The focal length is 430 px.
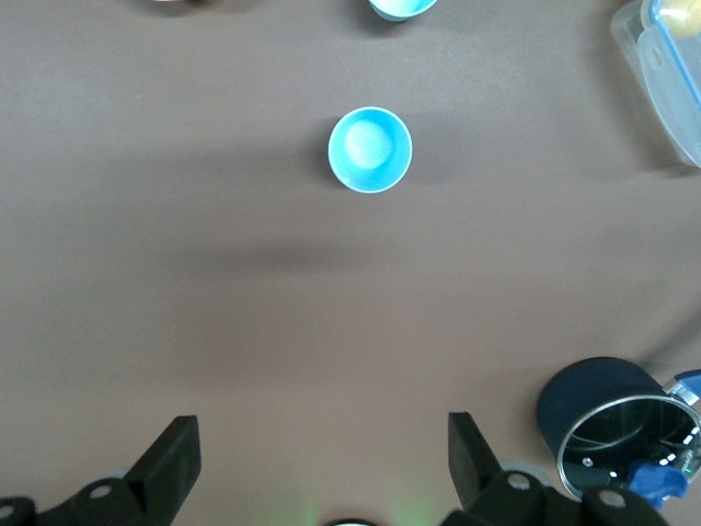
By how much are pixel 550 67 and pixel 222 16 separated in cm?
33.5

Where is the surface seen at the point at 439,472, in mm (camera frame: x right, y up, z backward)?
(127, -305, -618)

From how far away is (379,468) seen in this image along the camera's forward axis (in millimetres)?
615

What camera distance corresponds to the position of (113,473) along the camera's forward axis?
622 mm

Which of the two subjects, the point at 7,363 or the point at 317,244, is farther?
the point at 7,363

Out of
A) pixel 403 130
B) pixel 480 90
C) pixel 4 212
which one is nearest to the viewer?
pixel 403 130

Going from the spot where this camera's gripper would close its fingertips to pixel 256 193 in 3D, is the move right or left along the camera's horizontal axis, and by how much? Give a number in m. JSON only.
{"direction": "left", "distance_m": 0.098}

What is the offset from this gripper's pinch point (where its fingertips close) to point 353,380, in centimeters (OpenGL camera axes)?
(1.1, -9.4, -39.9)

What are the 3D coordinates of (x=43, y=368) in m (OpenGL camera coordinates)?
(-0.415, -0.139, -0.562)

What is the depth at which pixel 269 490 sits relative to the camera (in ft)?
2.077

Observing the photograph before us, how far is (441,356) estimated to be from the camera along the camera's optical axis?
0.549m

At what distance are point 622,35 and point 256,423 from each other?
624 millimetres

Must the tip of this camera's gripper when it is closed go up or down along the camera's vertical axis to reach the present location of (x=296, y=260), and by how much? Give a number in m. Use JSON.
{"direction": "up", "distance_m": 0.065}

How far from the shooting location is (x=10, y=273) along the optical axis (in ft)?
1.691

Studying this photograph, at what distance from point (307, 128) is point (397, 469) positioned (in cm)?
48.7

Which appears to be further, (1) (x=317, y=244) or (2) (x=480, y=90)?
(1) (x=317, y=244)

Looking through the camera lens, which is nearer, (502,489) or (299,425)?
(502,489)

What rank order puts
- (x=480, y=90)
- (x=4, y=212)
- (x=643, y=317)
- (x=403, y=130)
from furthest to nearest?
(x=643, y=317) → (x=4, y=212) → (x=480, y=90) → (x=403, y=130)

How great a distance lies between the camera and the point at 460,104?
0.445 m

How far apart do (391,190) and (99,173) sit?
0.330 metres

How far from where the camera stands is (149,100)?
44.6 cm

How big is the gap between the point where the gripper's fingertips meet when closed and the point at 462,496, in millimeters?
57

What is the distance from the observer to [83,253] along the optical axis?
0.506 meters

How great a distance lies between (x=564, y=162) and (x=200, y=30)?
0.407 m

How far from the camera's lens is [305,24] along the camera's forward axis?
42.1 cm

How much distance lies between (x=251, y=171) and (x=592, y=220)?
0.392 metres

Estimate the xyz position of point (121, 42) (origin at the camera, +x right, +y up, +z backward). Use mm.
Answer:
(-237, 227, -428)
